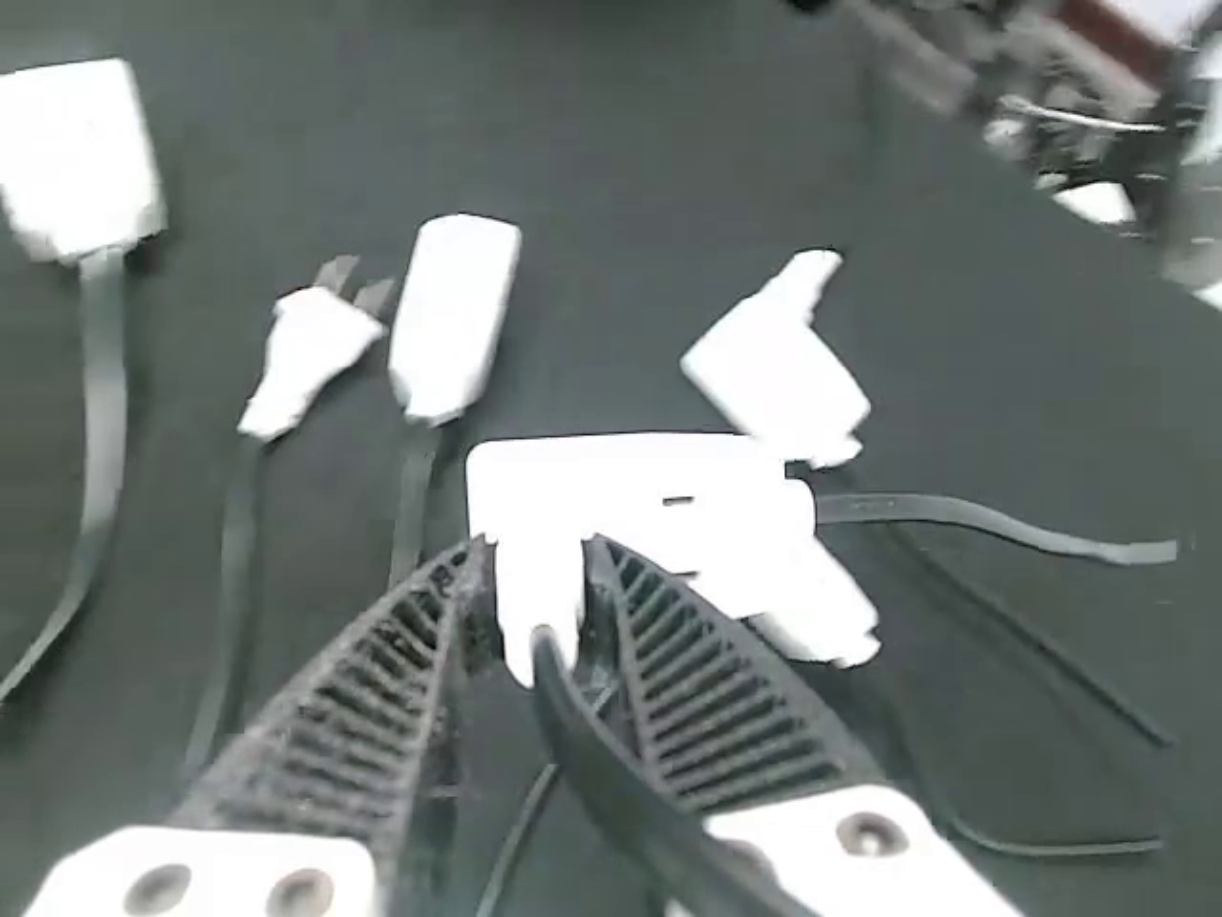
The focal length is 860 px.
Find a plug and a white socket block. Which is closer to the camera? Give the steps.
Plug: at (308, 352), depth ≈ 25.1 cm
White socket block: at (631, 518), depth ≈ 13.8 cm
Comparison: 13.8 < 25.1
Answer: white socket block
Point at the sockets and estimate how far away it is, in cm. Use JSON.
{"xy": [77, 155], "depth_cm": 24.0}
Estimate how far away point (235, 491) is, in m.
0.24
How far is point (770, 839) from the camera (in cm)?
7.5
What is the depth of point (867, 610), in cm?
26.2
